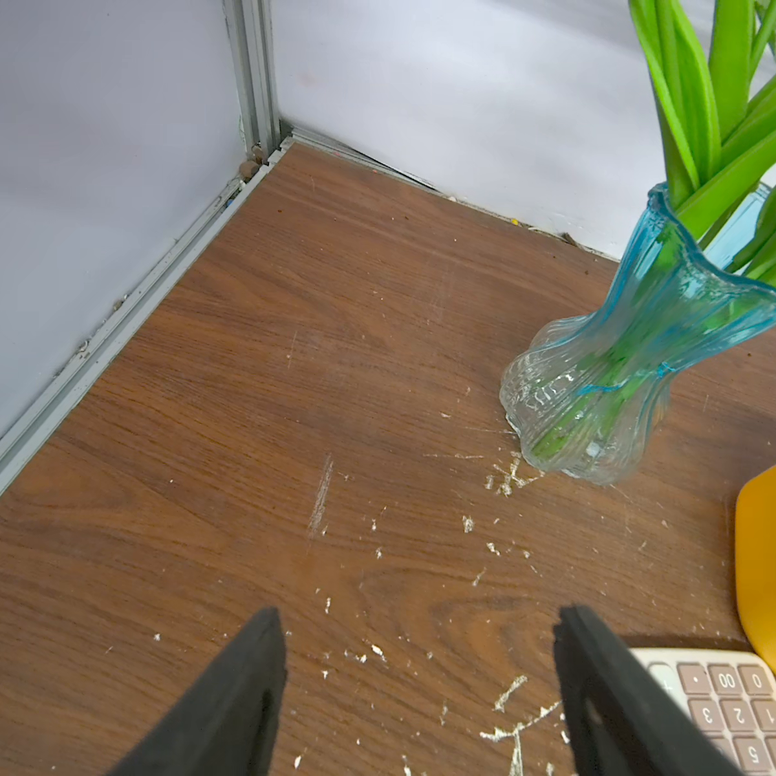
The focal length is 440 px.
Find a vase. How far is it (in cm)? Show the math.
Pixel: (586, 386)
Endpoints: (520, 440), (755, 228)
Size in pixels = √((755 - 520)² + (440 - 228)²) = 316 px
Physical size ≈ 18.3 cm
Depth = focal length × physical size / size in pixels = 440 × 18.3 / 316 = 25.5 cm
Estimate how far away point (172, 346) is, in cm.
33.6
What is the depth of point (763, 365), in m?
0.437
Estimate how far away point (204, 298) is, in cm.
36.1
